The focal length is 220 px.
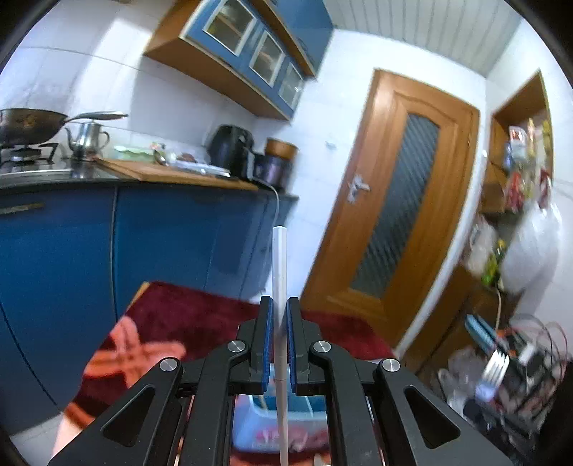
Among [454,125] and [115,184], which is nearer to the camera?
[115,184]

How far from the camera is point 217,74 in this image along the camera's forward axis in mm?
807

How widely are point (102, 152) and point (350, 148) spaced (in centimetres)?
143.1

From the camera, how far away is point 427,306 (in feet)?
4.10

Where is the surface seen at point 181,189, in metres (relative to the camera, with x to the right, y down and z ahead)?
(-0.313, -0.175, 0.625)

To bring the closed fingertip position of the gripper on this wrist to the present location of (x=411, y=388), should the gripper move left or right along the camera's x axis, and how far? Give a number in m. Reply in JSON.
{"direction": "right", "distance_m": 0.041}

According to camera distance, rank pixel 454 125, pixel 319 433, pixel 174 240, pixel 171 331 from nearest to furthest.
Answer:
1. pixel 319 433
2. pixel 171 331
3. pixel 174 240
4. pixel 454 125

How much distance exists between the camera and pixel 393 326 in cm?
138.0

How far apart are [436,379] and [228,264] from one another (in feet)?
3.32

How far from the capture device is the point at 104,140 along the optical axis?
0.61 metres

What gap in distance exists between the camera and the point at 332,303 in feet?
4.87

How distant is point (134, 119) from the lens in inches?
28.77

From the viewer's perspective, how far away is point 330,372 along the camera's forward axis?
63 millimetres

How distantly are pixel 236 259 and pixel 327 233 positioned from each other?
2.089 feet

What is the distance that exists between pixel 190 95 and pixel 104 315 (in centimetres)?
112.7

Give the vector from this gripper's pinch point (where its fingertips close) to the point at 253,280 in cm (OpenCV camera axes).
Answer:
(-19.0, 20.3, 133.7)

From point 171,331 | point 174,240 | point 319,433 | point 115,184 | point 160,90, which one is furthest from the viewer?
point 160,90

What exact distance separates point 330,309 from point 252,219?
84.9cm

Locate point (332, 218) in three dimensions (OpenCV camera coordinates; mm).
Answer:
(330, -178, 1410)

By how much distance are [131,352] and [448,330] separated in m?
0.81

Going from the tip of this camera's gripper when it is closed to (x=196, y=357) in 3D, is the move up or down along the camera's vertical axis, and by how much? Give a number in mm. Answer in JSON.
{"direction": "down", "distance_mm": 134}

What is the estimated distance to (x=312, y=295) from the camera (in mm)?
1524

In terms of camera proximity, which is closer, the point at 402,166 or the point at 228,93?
the point at 228,93

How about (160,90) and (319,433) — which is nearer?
(319,433)

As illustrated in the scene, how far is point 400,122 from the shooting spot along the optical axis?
1.12m

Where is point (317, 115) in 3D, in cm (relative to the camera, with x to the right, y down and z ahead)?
(25.7, -93.0, 138.4)

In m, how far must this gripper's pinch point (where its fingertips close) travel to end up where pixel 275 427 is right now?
0.13
